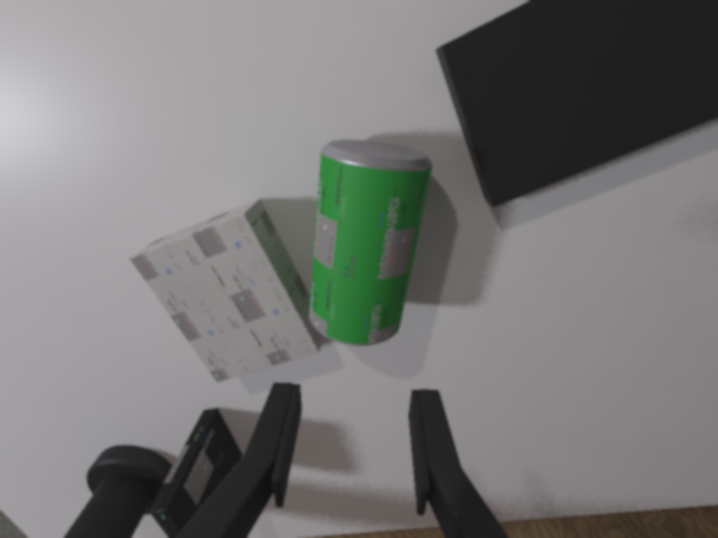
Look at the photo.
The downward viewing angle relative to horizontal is 64 degrees.
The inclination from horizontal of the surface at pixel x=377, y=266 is 16 degrees.
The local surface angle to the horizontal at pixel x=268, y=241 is 89 degrees.
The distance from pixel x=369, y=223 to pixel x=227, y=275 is 11.4 centimetres.
